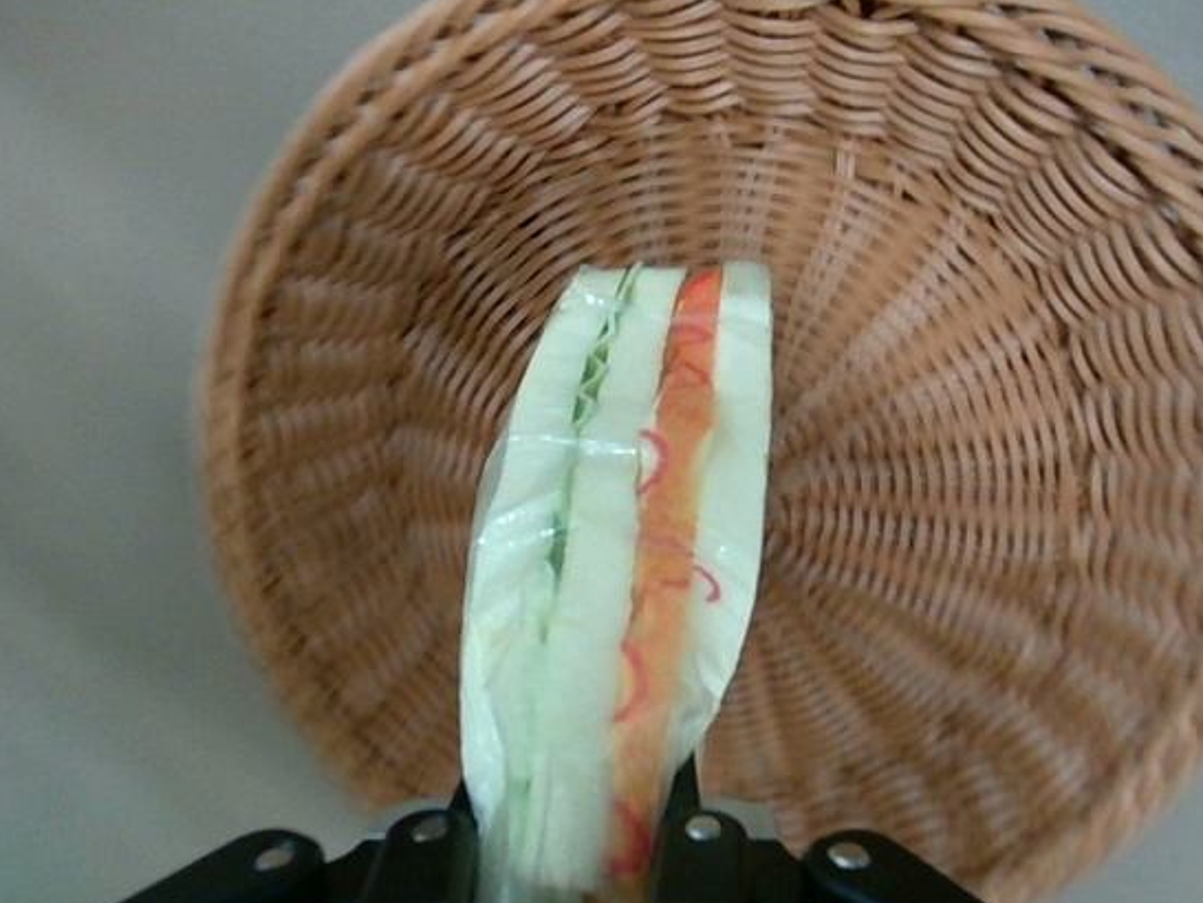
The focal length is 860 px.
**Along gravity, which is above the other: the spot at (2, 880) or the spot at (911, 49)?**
the spot at (911, 49)

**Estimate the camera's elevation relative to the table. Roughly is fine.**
269 mm

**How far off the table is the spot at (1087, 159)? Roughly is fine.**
42 mm

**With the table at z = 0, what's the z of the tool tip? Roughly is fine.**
132 mm

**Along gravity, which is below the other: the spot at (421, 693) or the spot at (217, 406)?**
the spot at (421, 693)

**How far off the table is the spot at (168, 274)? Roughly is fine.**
0 mm

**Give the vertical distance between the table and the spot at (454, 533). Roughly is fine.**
16 mm

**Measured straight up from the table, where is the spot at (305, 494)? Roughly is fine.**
36 mm

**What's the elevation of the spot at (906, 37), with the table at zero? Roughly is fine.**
42 mm

